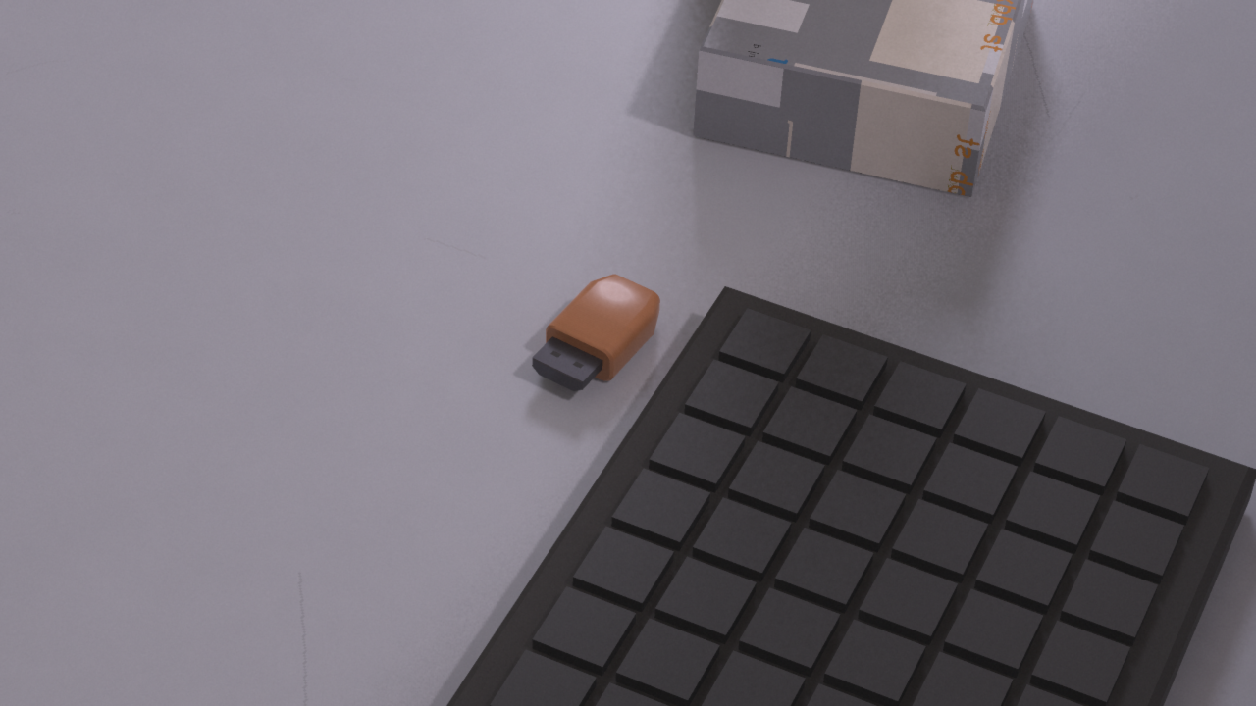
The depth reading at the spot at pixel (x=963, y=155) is 681 mm.
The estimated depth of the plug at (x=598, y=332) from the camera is 635 mm.
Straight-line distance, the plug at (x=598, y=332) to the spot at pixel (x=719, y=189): 71 mm.
